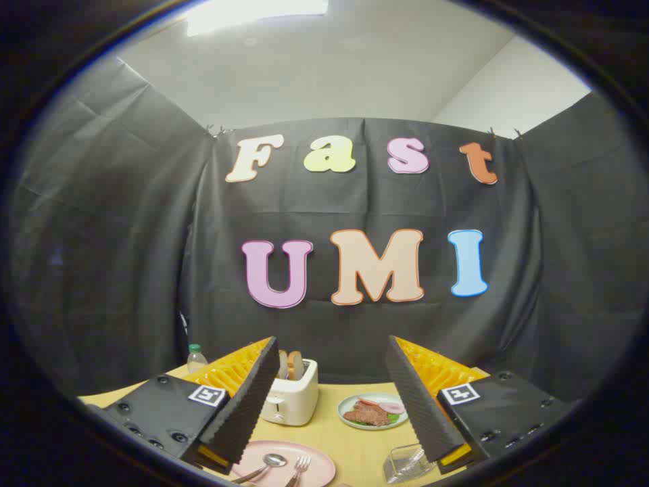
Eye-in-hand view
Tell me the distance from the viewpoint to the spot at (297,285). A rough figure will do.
0.84 meters
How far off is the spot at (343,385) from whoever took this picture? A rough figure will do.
0.62 meters
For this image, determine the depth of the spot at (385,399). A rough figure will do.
0.48 meters
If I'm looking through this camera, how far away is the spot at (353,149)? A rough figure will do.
0.98 meters
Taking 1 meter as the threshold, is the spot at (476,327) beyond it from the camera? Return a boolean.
false
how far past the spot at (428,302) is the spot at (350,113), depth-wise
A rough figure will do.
1.40 meters
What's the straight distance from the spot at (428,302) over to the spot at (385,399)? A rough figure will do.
0.44 meters
